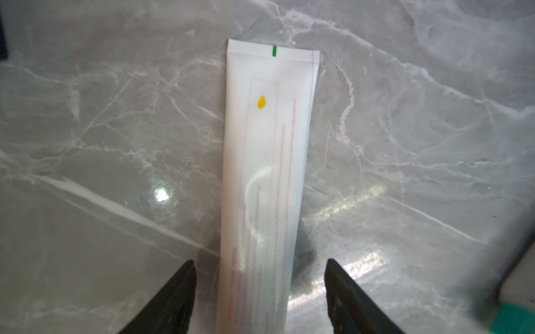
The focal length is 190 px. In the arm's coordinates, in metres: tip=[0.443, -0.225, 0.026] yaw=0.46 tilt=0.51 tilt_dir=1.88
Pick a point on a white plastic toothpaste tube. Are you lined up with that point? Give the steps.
White plastic toothpaste tube: at (272, 74)
Going straight down, the gripper lands at: (263, 270)
Error right in the image: about 0.005 m
Error up in the image: about 0.096 m
Image right, in the arm's axes = (cos(yaw), sin(yaw)) = (cos(0.46), sin(0.46)) = (0.896, 0.444)
Image up, in the arm's axes = (-sin(yaw), cos(yaw)) = (-0.444, 0.896)
Move = error right * image right + error up * image up = 0.005 * (0.896, 0.444) + 0.096 * (-0.444, 0.896) = (-0.038, 0.088) m
Target = tip + move = (0.443, -0.225) + (-0.038, 0.088) = (0.405, -0.137) m
Length of the move = sqrt((-0.038)^2 + 0.088^2) = 0.096 m
Lined up (within 0.02 m)? 0.096 >= 0.02, so no
